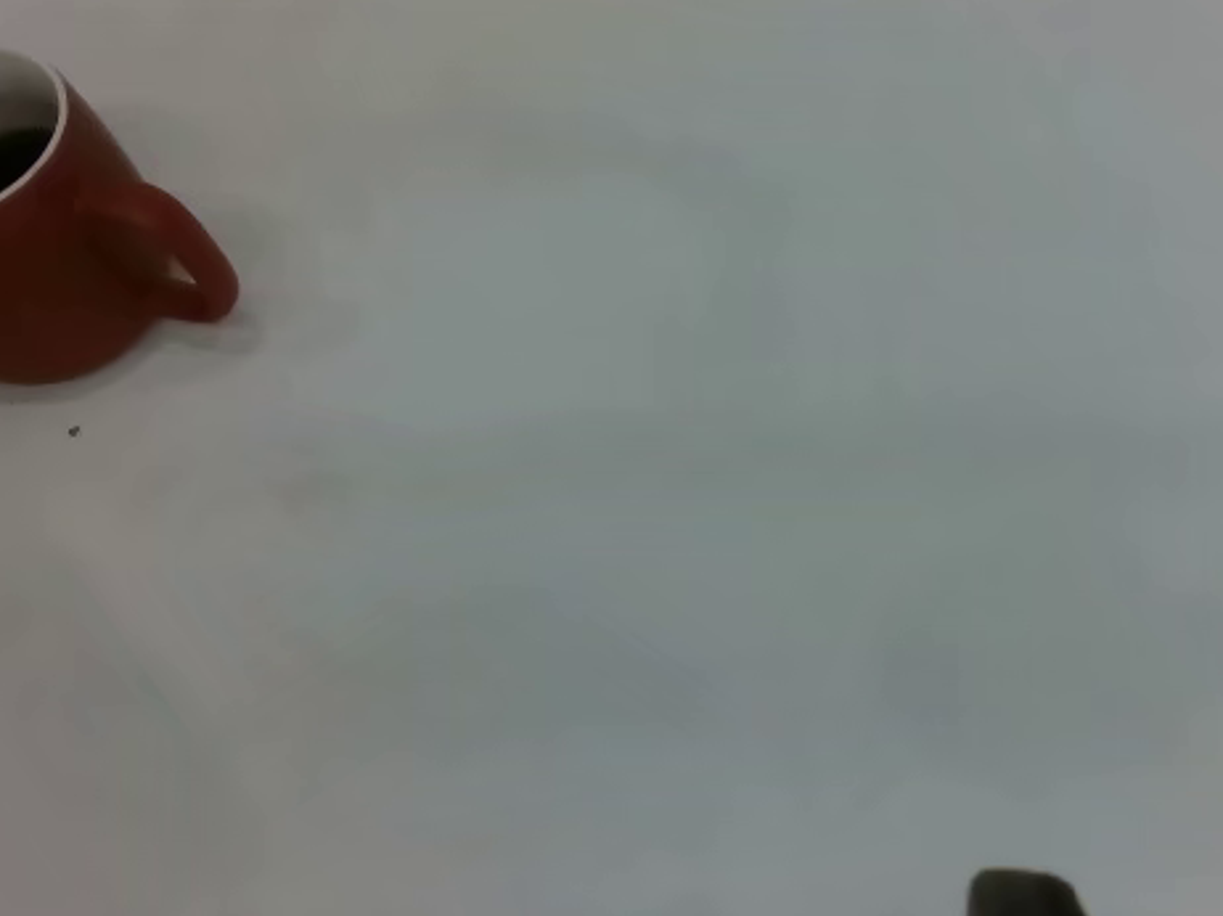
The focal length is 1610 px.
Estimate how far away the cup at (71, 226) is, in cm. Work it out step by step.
Actual size ≈ 10.2 cm
Opposite edges: (71, 88), (71, 377)
Size in the image = 377 − 88 = 289 px
Distance from the camera = focal length × actual size / size in the image = 1610 × 10.2 / 289 = 56.8 cm
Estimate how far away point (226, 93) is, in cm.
64.5
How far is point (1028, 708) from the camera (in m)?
0.507
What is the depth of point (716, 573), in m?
0.535
